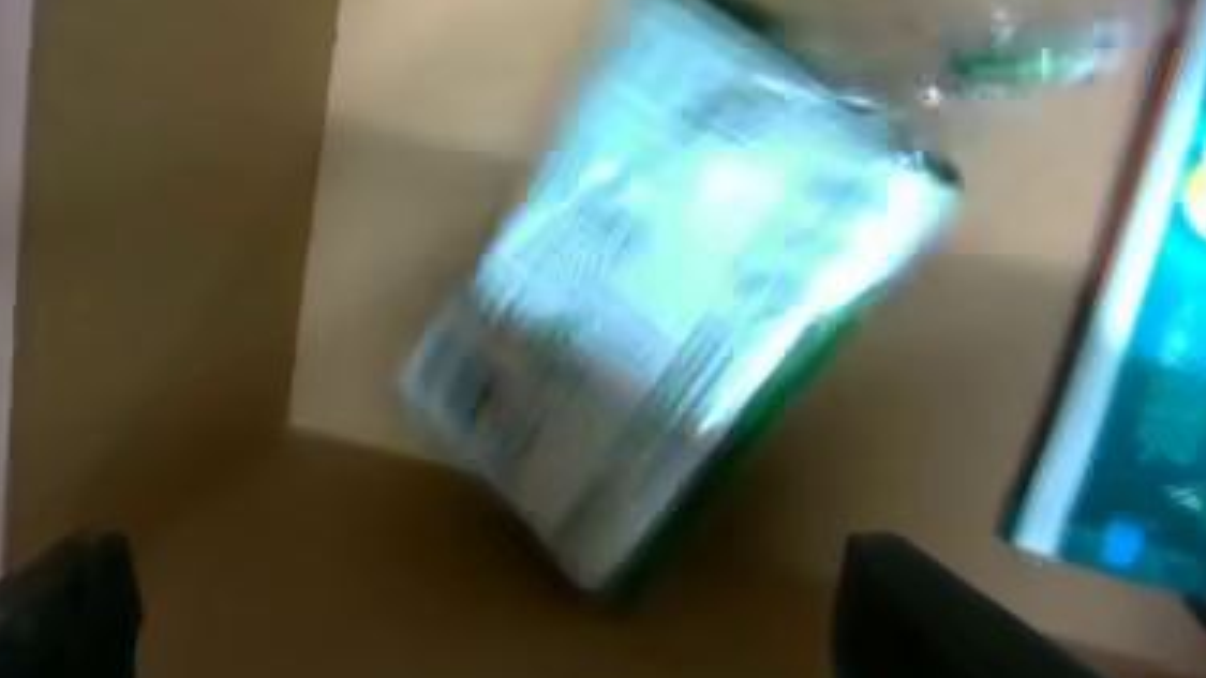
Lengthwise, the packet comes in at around nine centimetres.
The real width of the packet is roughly five centimetres.
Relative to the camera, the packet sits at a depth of seventeen centimetres.
